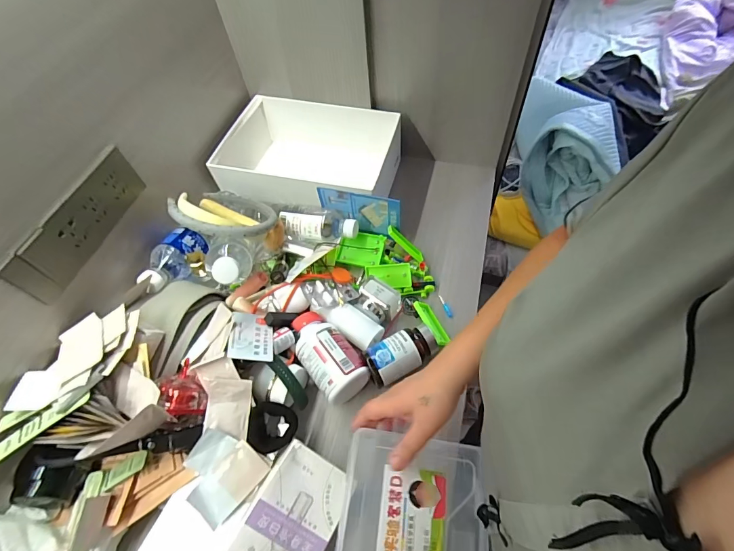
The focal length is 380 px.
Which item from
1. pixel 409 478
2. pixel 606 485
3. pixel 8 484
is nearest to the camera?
pixel 606 485

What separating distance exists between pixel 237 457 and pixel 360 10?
0.745 metres

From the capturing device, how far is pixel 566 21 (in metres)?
1.461

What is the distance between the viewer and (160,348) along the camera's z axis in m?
0.511

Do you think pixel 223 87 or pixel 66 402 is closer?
pixel 66 402

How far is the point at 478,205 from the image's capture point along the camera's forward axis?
72.2 cm

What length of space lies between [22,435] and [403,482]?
40.6 centimetres

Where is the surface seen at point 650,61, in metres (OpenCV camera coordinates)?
(1.036, -0.781, 1.329)

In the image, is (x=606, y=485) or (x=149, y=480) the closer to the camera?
(x=606, y=485)

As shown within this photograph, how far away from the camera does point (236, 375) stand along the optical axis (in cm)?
48.2

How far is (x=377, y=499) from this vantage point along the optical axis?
1.624 feet

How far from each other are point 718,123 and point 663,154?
3.0 cm

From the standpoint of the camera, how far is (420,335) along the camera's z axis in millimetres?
544

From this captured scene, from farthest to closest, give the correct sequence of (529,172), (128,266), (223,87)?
(529,172) → (223,87) → (128,266)

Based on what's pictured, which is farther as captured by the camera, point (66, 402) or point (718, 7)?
point (718, 7)

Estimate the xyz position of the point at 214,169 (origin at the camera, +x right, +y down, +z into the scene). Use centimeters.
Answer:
(-26.1, -18.2, 66.8)

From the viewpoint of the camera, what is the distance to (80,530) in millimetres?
436

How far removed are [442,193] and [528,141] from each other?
49.8 cm

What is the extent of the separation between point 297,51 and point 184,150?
29.4cm

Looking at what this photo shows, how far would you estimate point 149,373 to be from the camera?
1.548ft

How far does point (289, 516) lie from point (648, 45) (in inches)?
74.40

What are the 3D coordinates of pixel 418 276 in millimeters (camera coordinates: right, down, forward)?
(87, 1, 640)

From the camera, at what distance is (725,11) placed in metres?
1.325
